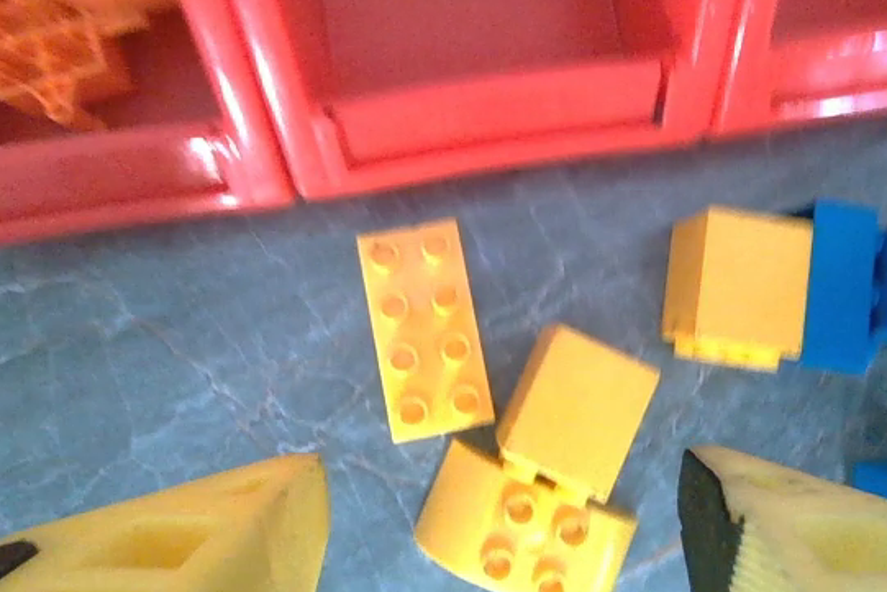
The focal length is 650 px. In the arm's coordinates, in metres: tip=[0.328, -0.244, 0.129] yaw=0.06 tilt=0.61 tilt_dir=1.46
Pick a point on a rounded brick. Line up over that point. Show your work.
Rounded brick: at (522, 543)
Where the gripper would land: (463, 412)
Error right in the picture ≈ 0.016 m
Error up in the picture ≈ -0.036 m
Picture right, in the arm's axes = (cos(yaw), sin(yaw)) = (cos(0.06), sin(0.06)) = (0.998, 0.060)
Picture up, in the arm's axes = (-sin(yaw), cos(yaw)) = (-0.060, 0.998)
Move = error right · picture right + error up · picture up = 0.016 · (0.998, 0.060) + (-0.036) · (-0.060, 0.998) = (0.018, -0.035) m
Target = tip + move = (0.328, -0.244) + (0.018, -0.035) = (0.346, -0.279) m
Length of the move = √(0.018² + (-0.035)²) = 0.039 m
Lined up before moving (within 0.02 m)? 0.039 ≥ 0.02, so no
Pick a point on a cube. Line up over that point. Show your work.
Cube: at (581, 404)
Where the gripper would land: (463, 412)
Error right in the picture ≈ 0.031 m
Error up in the picture ≈ 0.004 m
Picture right, in the arm's axes = (cos(yaw), sin(yaw)) = (cos(0.06), sin(0.06)) = (0.998, 0.060)
Picture up, in the arm's axes = (-sin(yaw), cos(yaw)) = (-0.060, 0.998)
Move = error right · picture right + error up · picture up = 0.031 · (0.998, 0.060) + 0.004 · (-0.060, 0.998) = (0.031, 0.006) m
Target = tip + move = (0.328, -0.244) + (0.031, 0.006) = (0.359, -0.238) m
Length of the move = √(0.031² + 0.006²) = 0.032 m
Lined up before moving (within 0.02 m)? 0.032 ≥ 0.02, so no
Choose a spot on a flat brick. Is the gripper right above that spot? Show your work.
Flat brick: at (425, 328)
Where the gripper would land: (463, 412)
Error right in the picture ≈ -0.011 m
Error up in the picture ≈ 0.026 m
Picture right, in the arm's axes = (cos(yaw), sin(yaw)) = (cos(0.06), sin(0.06)) = (0.998, 0.060)
Picture up, in the arm's axes = (-sin(yaw), cos(yaw)) = (-0.060, 0.998)
Move = error right · picture right + error up · picture up = -0.011 · (0.998, 0.060) + 0.026 · (-0.060, 0.998) = (-0.013, 0.025) m
Target = tip + move = (0.328, -0.244) + (-0.013, 0.025) = (0.315, -0.219) m
Length of the move = √((-0.013)² + 0.025²) = 0.028 m
Lined up (within 0.02 m)? 0.028 ≥ 0.02, so no
